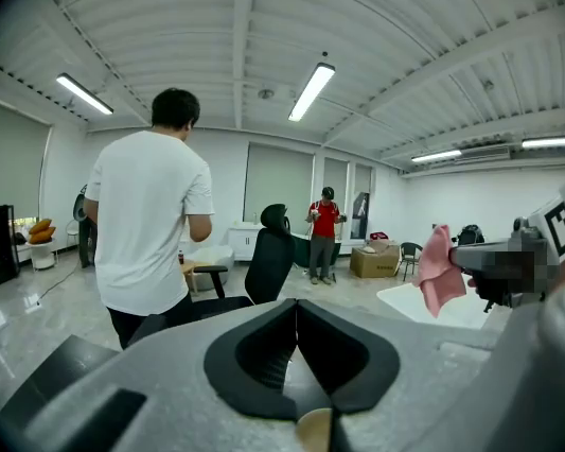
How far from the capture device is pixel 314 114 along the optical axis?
2.48m

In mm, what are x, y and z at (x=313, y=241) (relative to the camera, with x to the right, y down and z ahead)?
(481, 244, 2477)

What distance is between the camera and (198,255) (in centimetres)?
231.7

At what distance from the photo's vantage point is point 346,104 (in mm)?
2038

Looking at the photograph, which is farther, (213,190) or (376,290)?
(213,190)

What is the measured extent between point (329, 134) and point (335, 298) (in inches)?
126.52

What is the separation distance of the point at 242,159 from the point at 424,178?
5.07 m

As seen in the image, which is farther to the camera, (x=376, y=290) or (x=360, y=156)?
(x=360, y=156)

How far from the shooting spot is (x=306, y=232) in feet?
12.37

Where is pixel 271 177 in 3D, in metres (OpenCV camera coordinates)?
(-0.243, -1.070, 3.459)

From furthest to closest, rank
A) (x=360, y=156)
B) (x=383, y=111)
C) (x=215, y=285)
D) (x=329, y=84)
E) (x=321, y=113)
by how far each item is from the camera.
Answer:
(x=360, y=156) → (x=321, y=113) → (x=383, y=111) → (x=329, y=84) → (x=215, y=285)

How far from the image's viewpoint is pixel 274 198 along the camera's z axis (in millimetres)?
3513

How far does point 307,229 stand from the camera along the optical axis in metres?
3.77

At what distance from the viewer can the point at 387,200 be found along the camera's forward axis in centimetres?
417.0

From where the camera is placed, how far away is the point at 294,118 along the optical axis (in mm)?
2123

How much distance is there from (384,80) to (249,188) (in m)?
3.00

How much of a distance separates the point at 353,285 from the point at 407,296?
1.48 m

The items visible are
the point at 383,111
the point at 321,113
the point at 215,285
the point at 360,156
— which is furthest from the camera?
the point at 360,156

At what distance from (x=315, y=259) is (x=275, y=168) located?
2.18 metres

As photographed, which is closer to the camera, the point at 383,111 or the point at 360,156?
the point at 383,111

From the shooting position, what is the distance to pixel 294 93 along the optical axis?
168.1 centimetres

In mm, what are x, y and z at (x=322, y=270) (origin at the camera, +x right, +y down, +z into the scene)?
(658, 733, 2548)

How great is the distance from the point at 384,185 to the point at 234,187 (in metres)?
4.11
